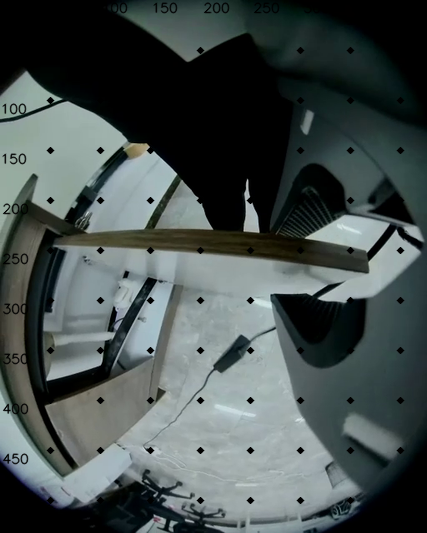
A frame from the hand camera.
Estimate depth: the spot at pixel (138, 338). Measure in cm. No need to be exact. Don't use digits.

fifty-six centimetres

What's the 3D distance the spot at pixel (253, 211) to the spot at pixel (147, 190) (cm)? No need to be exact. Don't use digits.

seventy-six centimetres

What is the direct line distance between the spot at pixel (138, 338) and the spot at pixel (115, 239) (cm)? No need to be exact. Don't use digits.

sixty-six centimetres

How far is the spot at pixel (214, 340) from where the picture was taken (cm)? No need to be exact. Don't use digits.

sixty-four centimetres

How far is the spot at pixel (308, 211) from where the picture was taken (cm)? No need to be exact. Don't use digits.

six centimetres

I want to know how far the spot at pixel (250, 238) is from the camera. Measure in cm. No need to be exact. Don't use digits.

nine centimetres

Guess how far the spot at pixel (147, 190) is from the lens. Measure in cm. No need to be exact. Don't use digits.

seventy-five centimetres

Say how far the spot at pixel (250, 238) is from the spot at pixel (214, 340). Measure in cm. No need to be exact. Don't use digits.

sixty-nine centimetres

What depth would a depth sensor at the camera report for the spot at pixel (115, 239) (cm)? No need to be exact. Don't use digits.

ten centimetres

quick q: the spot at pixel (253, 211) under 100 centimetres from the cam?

yep

